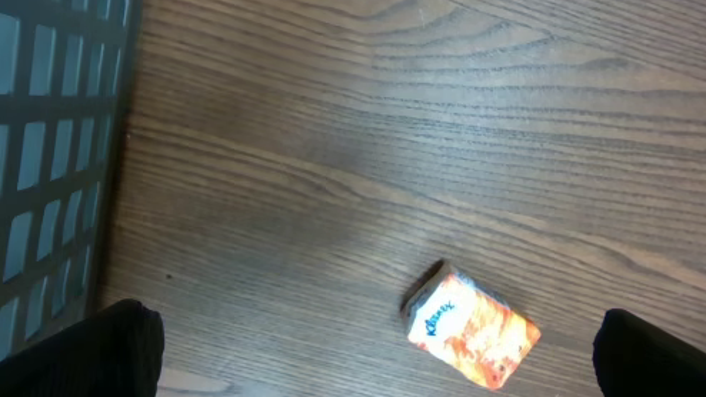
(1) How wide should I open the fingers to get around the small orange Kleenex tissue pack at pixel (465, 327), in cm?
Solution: About 5.1 centimeters
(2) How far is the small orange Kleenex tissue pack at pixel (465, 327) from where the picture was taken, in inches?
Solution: About 11.6 inches
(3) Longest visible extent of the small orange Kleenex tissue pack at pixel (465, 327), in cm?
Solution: About 8.0 centimeters
